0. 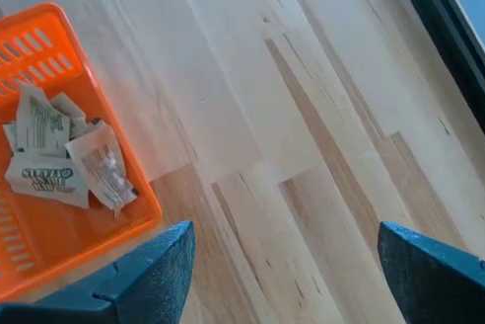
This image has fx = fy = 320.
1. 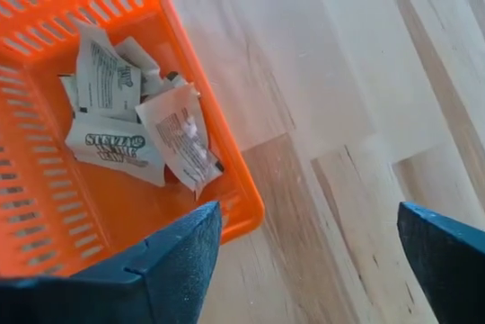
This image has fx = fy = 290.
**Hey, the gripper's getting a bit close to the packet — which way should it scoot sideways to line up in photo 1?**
left

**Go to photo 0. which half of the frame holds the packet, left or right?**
left

